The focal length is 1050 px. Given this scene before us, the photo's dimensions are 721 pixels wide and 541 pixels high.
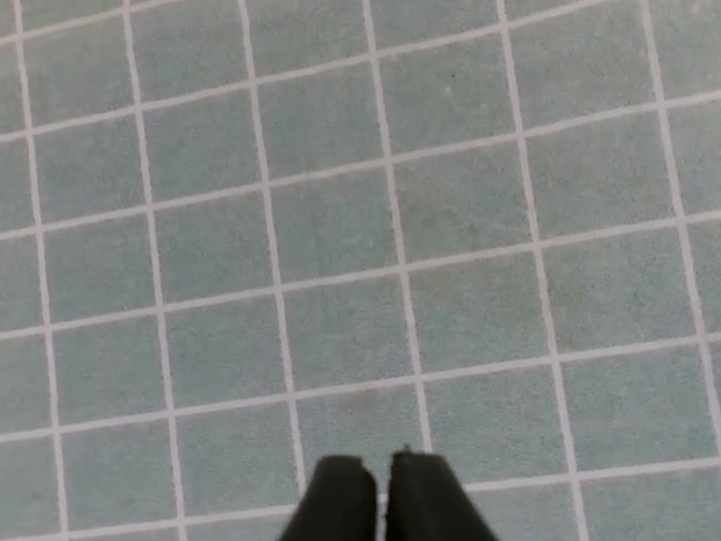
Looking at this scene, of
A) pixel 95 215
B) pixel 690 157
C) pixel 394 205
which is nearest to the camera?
pixel 690 157

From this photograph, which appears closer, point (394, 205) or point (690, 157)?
point (690, 157)

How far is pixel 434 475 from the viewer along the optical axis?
109 millimetres

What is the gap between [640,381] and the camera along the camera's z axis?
345 mm

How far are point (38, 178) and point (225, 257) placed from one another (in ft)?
0.280

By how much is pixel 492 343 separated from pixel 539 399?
0.024 metres

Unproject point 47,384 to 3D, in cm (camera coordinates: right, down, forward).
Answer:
(-12.0, 4.4, 40.0)

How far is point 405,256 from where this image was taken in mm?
370

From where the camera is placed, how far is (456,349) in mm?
362

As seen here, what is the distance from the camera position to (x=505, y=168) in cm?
36.4

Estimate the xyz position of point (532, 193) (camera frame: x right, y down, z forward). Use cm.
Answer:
(5.9, -2.6, 36.1)

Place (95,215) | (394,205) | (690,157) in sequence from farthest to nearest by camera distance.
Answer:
(95,215) → (394,205) → (690,157)

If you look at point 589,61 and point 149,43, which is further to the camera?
point 149,43

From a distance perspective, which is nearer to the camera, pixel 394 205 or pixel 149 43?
pixel 394 205

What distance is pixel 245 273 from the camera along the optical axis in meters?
0.385

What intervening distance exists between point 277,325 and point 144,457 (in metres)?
0.070

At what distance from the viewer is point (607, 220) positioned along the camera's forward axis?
0.353 meters

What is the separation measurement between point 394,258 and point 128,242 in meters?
0.104

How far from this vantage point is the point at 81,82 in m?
0.411

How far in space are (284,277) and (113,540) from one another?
11.6 centimetres

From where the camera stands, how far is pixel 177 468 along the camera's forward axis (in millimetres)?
384

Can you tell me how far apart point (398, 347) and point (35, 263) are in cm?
14.8

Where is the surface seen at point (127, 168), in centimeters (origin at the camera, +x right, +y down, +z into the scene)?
(-8.9, -3.9, 40.2)
